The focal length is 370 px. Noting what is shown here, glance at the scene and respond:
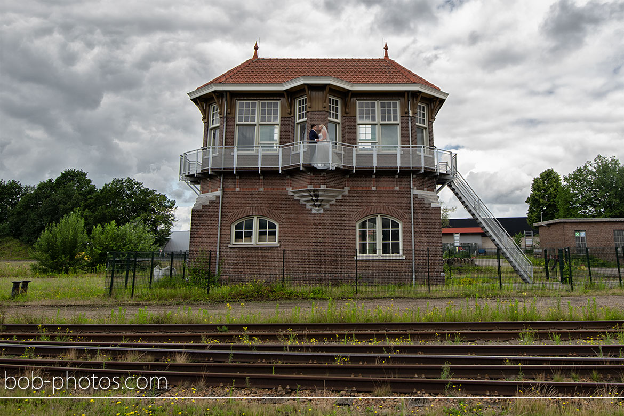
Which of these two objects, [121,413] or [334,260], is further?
[334,260]

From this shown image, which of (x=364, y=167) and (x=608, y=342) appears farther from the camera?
(x=364, y=167)

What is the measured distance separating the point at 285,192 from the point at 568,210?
4926 cm

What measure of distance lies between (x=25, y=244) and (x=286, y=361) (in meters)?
70.1

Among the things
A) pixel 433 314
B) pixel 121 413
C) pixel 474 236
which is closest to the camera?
pixel 121 413

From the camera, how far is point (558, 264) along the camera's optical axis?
60.7 ft

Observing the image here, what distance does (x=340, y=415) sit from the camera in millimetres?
4863

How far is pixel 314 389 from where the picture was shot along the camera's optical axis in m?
5.79

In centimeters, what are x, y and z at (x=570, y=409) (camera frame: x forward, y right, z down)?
(486, 337, 262)

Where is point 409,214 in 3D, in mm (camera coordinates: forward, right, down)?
(17547, 4575, 288)

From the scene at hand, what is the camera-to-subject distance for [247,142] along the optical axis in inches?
724

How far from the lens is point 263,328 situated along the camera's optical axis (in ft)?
31.1

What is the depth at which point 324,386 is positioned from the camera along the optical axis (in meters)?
5.80

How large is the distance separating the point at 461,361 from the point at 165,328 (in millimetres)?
7094

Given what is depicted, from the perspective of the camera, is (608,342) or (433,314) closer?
(608,342)

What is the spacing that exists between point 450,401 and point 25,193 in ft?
272

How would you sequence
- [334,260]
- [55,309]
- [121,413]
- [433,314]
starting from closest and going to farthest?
[121,413] < [433,314] < [55,309] < [334,260]

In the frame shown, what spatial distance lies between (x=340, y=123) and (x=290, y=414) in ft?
49.0

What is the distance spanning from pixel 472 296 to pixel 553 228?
24.2m

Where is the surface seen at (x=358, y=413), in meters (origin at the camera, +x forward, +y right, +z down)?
(5.01, 0.63, 2.75)

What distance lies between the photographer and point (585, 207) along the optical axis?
164 feet

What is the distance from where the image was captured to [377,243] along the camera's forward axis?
17531mm

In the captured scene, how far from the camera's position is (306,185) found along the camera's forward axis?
16828 millimetres
